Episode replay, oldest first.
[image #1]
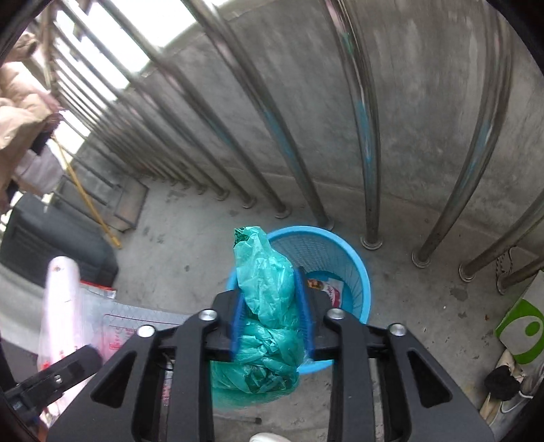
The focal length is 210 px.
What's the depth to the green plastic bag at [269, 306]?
9.4 cm
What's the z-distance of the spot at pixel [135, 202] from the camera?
109.0 cm
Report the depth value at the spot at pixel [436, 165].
32.1 cm
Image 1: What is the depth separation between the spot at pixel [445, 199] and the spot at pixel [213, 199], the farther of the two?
46.4 cm
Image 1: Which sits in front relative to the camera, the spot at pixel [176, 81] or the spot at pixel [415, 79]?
The spot at pixel [415, 79]
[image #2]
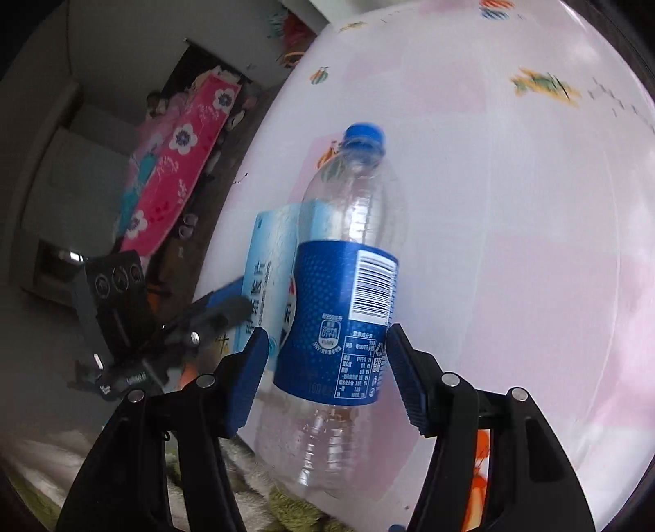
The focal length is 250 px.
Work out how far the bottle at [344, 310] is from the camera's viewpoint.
11.1 cm
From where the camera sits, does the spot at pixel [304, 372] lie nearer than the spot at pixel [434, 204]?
Yes
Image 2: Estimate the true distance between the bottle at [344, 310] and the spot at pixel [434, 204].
10.9 cm
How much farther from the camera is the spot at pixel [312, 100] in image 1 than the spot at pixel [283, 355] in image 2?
25.4 cm
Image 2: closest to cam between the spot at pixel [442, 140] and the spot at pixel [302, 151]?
The spot at pixel [442, 140]
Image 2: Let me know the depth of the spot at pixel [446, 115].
17.3 cm
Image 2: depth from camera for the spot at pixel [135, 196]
150.6 cm
